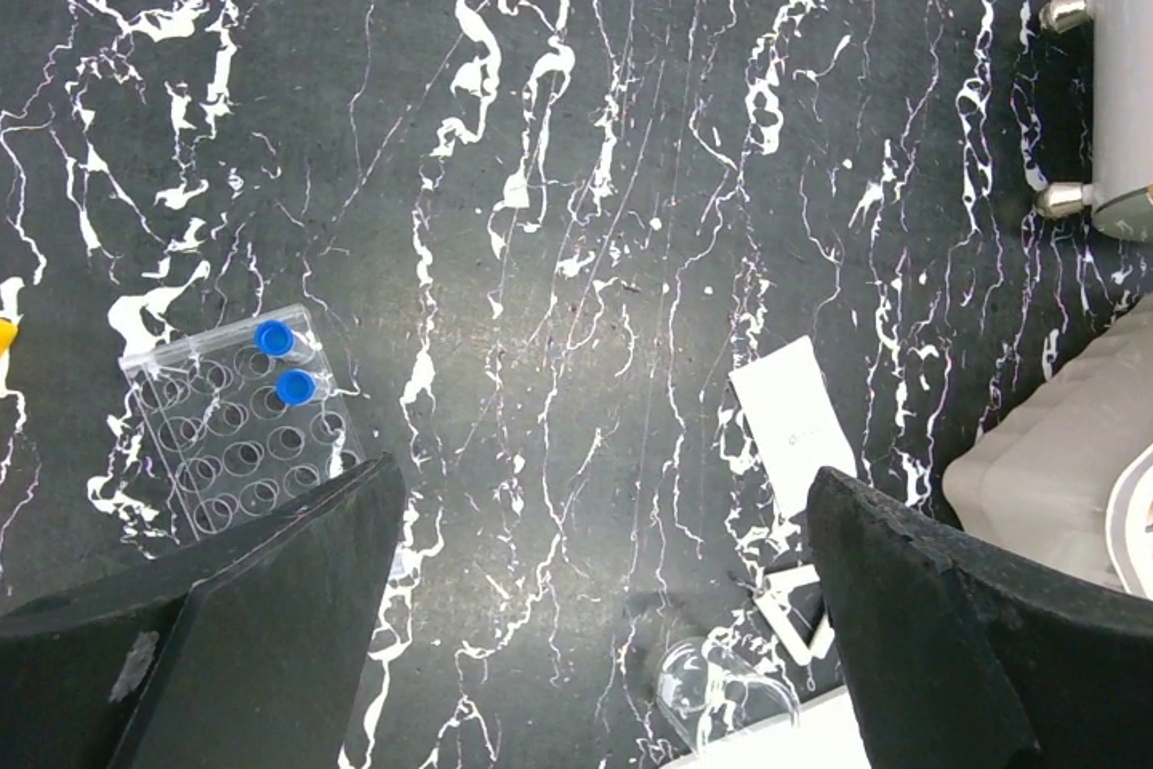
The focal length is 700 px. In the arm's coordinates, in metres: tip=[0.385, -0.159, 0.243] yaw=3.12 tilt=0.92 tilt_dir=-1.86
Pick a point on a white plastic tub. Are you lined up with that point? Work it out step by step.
White plastic tub: at (1059, 479)
Spot straight below the gripper: (464, 422)
Offset right in the picture ≈ 0.297 m
Offset up in the picture ≈ -0.030 m
Picture right, in the arm's axes = (cos(yaw), sin(yaw)) = (cos(3.12), sin(3.12)) = (-1.000, 0.022)
Picture up, in the arm's axes = (-sin(yaw), cos(yaw)) = (-0.022, -1.000)
Move = offset right × picture right + offset up × picture up = 0.297 × (-1.000, 0.022) + (-0.030) × (-0.022, -1.000) = (-0.296, 0.037) m
New position = tip + move = (0.385, -0.159) + (-0.296, 0.037) = (0.089, -0.122) m
Length of the move = √((-0.296)² + 0.037²) = 0.298 m
Lined up (within 0.02 m)? 0.298 ≥ 0.02, so no
